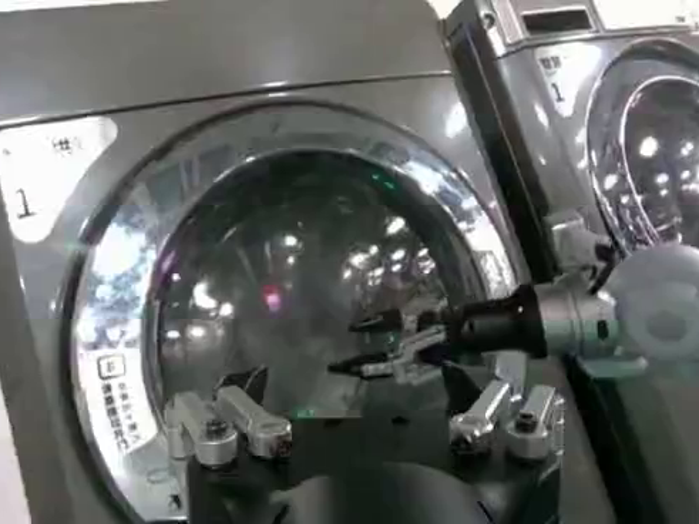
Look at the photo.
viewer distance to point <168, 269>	49.9cm
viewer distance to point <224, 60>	56.8cm
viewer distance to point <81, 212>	47.0cm
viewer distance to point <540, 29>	81.2cm
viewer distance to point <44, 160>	46.3cm
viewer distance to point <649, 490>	67.7cm
